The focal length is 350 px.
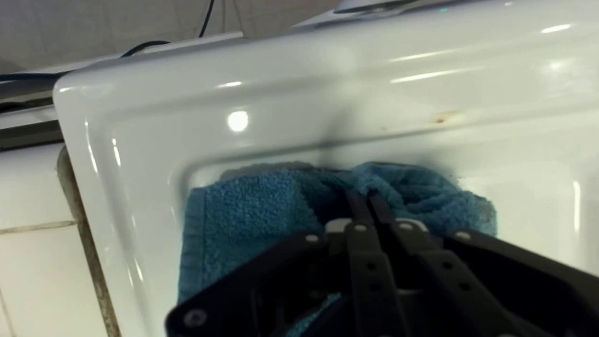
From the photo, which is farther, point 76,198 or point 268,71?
point 76,198

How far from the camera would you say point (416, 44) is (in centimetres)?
15.5

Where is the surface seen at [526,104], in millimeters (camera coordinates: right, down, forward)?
(105, -30, 162)

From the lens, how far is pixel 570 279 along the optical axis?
0.097m

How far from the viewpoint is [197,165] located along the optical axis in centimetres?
18.2

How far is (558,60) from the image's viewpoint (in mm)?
154

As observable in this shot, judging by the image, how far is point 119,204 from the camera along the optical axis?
0.603 feet

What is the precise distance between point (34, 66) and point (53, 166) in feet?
4.136

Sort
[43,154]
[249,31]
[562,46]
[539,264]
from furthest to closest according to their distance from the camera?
[249,31], [43,154], [562,46], [539,264]

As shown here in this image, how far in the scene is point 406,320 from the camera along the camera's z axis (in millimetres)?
82

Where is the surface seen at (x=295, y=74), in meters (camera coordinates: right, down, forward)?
(-0.002, -0.043, 0.162)

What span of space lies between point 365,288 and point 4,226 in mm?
203

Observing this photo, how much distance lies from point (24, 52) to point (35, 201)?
50.44 inches

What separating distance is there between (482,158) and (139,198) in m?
0.180

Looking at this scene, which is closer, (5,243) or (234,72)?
(234,72)

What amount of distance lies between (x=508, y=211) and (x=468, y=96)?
71 millimetres

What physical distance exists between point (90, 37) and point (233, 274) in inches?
50.31

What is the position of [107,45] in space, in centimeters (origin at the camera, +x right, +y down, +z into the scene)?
(-60.8, -39.0, 111.1)

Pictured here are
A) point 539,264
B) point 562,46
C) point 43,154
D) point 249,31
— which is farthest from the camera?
point 249,31

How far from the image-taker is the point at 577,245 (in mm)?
188

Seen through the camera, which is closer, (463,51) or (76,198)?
(463,51)

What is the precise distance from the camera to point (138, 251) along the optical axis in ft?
0.623

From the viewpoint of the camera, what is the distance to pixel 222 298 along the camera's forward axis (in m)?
0.092
